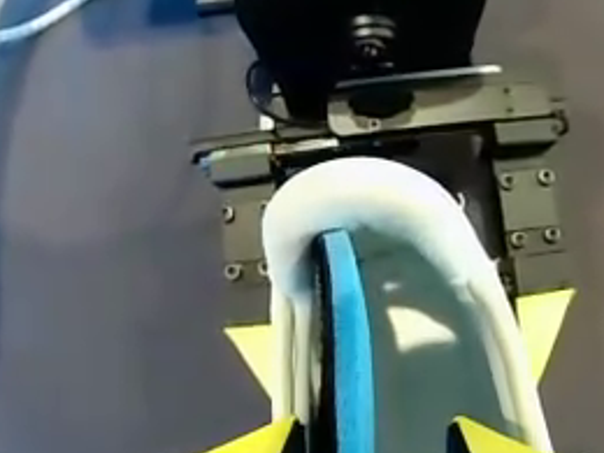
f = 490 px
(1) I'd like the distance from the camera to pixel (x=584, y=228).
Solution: About 18.9 cm.
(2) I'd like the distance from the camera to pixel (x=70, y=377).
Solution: About 24.1 cm.
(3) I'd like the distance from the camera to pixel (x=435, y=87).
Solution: About 15.3 cm.
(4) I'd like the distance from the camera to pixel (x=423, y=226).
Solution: About 9.6 cm.
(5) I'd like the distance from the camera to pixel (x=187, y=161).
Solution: About 25.6 cm.
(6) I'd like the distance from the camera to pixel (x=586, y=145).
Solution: About 19.9 cm.
